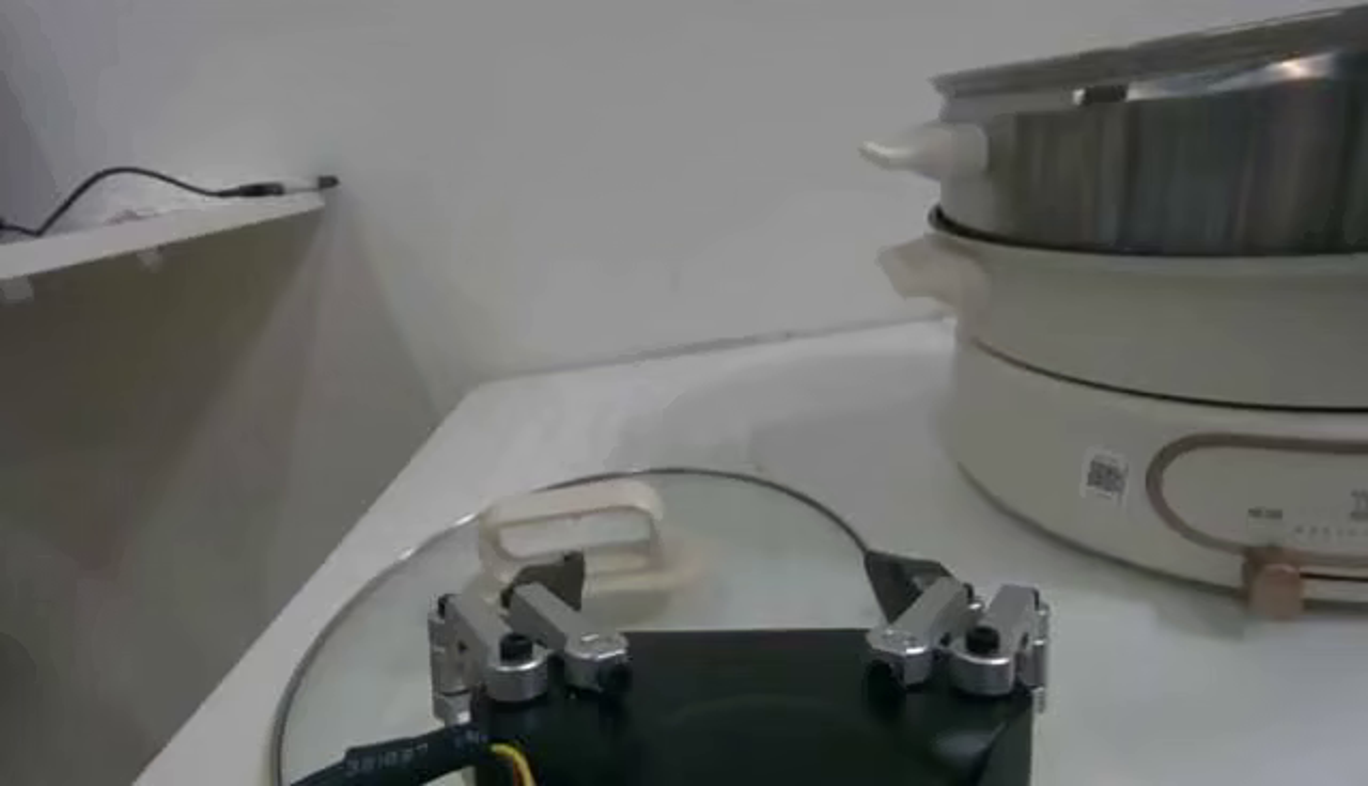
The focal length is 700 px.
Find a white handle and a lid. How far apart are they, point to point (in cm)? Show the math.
White handle: pixel (937, 150), depth ≈ 31.3 cm
Lid: pixel (1298, 45), depth ≈ 20.9 cm
Offset across the image ≈ 7.2 cm
Depth offset = 31.3 − 20.9 = 10.4 cm
Distance = √(offset across the image² + depth offset²) = √(7.2² + 10.4²) = 12.6 cm
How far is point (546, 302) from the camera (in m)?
0.691
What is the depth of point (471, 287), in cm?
68.7
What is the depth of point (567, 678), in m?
0.154
